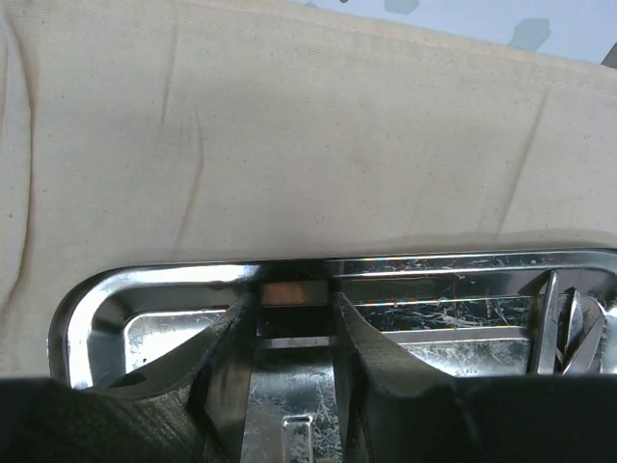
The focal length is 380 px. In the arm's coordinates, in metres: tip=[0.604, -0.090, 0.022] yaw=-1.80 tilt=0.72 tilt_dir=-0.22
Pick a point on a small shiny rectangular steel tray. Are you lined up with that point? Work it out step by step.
Small shiny rectangular steel tray: pixel (466, 313)
Going straight down, the gripper lands at: (294, 296)
Offset right in the image ≈ 0.069 m
Offset up in the image ≈ -0.006 m
Image right, in the arm's axes = (cos(yaw), sin(yaw)) = (cos(-1.80), sin(-1.80)) = (-0.227, -0.974)
Image up, in the arm's axes = (-sin(yaw), cos(yaw)) = (0.974, -0.227)
Move = offset right × image right + offset up × image up = 0.069 × (-0.227, -0.974) + (-0.006) × (0.974, -0.227) = (-0.022, -0.066) m
Target = tip + move = (0.604, -0.090) + (-0.022, -0.066) = (0.582, -0.156) m
Length of the move = √((-0.022)² + (-0.066)²) = 0.070 m
Lined up (within 0.02 m)? 0.070 ≥ 0.02, so no
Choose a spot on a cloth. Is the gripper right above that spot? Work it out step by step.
Cloth: pixel (196, 129)
Going straight down, the gripper lands at: (294, 296)
Offset right in the image ≈ -0.039 m
Offset up in the image ≈ 0.064 m
Image right, in the arm's axes = (cos(yaw), sin(yaw)) = (cos(-1.80), sin(-1.80)) = (-0.227, -0.974)
Image up, in the arm's axes = (-sin(yaw), cos(yaw)) = (0.974, -0.227)
Move = offset right × image right + offset up × image up = -0.039 × (-0.227, -0.974) + 0.064 × (0.974, -0.227) = (0.071, 0.023) m
Target = tip + move = (0.604, -0.090) + (0.071, 0.023) = (0.675, -0.067) m
Length of the move = √(0.071² + 0.023²) = 0.075 m
Lined up (within 0.02 m)? 0.075 ≥ 0.02, so no
